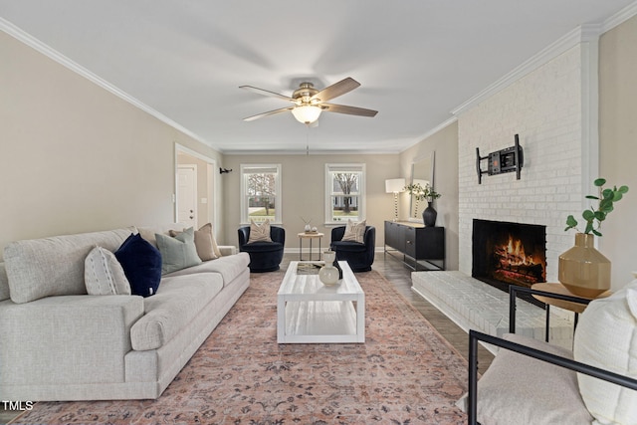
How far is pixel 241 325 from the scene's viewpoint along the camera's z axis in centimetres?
289

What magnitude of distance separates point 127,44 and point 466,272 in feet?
14.4

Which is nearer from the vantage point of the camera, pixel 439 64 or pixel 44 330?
pixel 44 330

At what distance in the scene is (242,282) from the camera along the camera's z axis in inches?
150

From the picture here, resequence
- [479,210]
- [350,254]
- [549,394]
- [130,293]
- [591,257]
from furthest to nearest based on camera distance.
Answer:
[350,254] > [479,210] > [130,293] > [591,257] > [549,394]

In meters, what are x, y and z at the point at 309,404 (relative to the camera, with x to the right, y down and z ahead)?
(-0.06, 1.14, 1.76)

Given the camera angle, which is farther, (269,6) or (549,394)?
(269,6)

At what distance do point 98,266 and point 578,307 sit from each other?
3007 millimetres

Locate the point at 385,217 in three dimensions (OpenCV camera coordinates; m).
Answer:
(1.64, 0.12, 7.28)

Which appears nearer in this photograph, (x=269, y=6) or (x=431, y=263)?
(x=269, y=6)

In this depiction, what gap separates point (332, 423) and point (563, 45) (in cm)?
318

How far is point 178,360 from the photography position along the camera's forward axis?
2.05m

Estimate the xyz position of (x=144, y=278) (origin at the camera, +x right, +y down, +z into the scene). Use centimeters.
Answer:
(-134, 51, 229)

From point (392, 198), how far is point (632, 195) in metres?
5.27

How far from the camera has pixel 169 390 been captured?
6.21 feet

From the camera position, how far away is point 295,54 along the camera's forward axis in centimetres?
252

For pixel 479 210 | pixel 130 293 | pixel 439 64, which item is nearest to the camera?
pixel 130 293

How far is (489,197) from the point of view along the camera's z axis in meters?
3.47

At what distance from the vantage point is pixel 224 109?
4051 millimetres

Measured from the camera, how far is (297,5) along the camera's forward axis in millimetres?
1904

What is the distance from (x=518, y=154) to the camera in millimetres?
2900

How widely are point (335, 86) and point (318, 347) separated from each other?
222cm

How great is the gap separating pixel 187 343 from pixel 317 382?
39.2 inches
